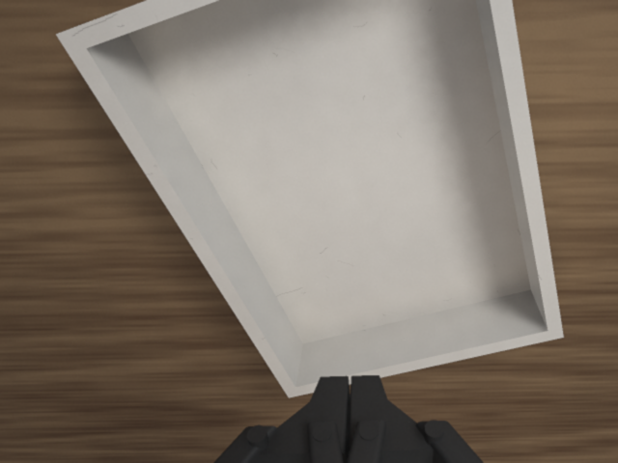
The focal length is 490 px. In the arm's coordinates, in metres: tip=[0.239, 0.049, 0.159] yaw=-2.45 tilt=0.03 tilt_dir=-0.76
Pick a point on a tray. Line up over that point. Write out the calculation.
Tray: pixel (341, 172)
Spot straight below the gripper: (362, 186)
Gap right in the picture ≈ -0.009 m
Gap up in the picture ≈ 0.008 m
Picture right, in the arm's axes = (cos(yaw), sin(yaw)) = (cos(-2.45), sin(-2.45)) = (-0.770, -0.638)
Picture up, in the arm's axes = (-sin(yaw), cos(yaw)) = (0.638, -0.770)
Move = gap right × picture right + gap up × picture up = -0.009 × (-0.770, -0.638) + 0.008 × (0.638, -0.770) = (0.012, 0.000) m
Goal = tip + move = (0.239, 0.049) + (0.012, 0.000) = (0.251, 0.049) m
Distance to move = √(0.012² + 0.000²) = 0.012 m
Already lined up (within 0.02 m)? 0.012 < 0.02, so yes
